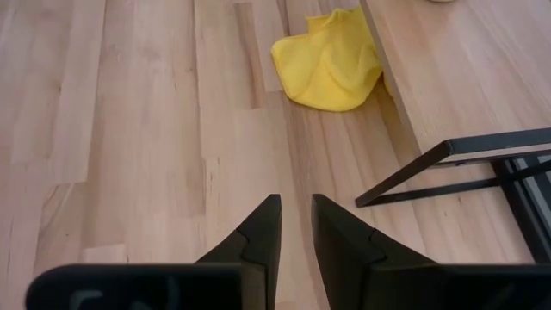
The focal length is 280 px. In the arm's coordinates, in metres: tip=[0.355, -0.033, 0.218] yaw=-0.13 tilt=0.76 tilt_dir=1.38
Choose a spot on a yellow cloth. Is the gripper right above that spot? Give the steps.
Yellow cloth: pixel (328, 65)
Going straight down, the gripper lands at: (270, 250)
Error right in the image ≈ 0.082 m
Error up in the image ≈ 0.256 m
Image right, in the arm's axes = (cos(yaw), sin(yaw)) = (cos(-0.13), sin(-0.13)) = (0.992, -0.130)
Image up, in the arm's axes = (-sin(yaw), cos(yaw)) = (0.130, 0.992)
Move = error right × image right + error up × image up = 0.082 × (0.992, -0.130) + 0.256 × (0.130, 0.992) = (0.115, 0.243) m
New position = tip + move = (0.355, -0.033) + (0.115, 0.243) = (0.470, 0.210) m
Length of the move = √(0.115² + 0.243²) = 0.269 m
Lined up (within 0.02 m)? 0.269 ≥ 0.02, so no
